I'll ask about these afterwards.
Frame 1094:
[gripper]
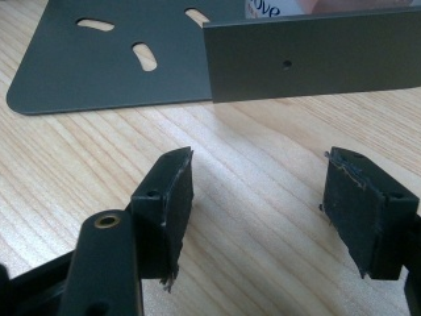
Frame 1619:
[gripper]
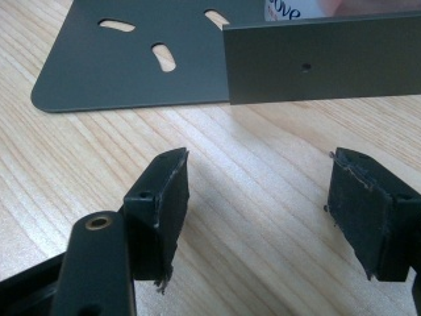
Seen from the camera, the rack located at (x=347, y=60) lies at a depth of 11.1 centimetres.
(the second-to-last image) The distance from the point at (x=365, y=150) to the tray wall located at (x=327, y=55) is 4.2 centimetres.
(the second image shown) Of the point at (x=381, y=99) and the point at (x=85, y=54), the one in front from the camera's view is the point at (x=381, y=99).
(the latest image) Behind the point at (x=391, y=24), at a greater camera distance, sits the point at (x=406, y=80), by 2.2 centimetres.
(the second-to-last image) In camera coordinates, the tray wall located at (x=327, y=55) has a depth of 11.4 centimetres.
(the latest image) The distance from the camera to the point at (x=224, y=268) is 10.0 centimetres.
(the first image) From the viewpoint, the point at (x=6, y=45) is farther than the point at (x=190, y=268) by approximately 7.3 centimetres.
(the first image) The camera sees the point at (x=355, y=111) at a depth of 12.7 centimetres.
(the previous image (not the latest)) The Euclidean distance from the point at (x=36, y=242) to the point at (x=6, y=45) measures 12.7 centimetres.
